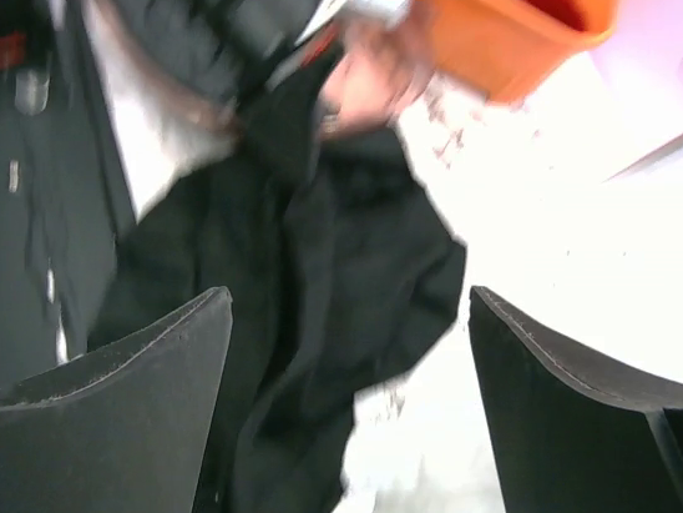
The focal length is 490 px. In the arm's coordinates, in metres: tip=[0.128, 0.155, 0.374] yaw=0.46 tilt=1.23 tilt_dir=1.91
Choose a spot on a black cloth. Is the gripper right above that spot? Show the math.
Black cloth: at (238, 230)
Spot straight below the gripper: (261, 363)
Error right in the image ≈ -0.022 m
Error up in the image ≈ 0.125 m
Image right, in the arm's axes = (cos(yaw), sin(yaw)) = (cos(0.46), sin(0.46)) = (0.896, 0.444)
Image up, in the arm's axes = (-sin(yaw), cos(yaw)) = (-0.444, 0.896)
Move = error right × image right + error up × image up = -0.022 × (0.896, 0.444) + 0.125 × (-0.444, 0.896) = (-0.075, 0.102) m
Goal = tip + move = (0.128, 0.155) + (-0.075, 0.102) = (0.053, 0.257) m
Distance to move = √((-0.075)² + 0.102²) = 0.127 m
Lined up (within 0.02 m)? 0.127 ≥ 0.02, so no
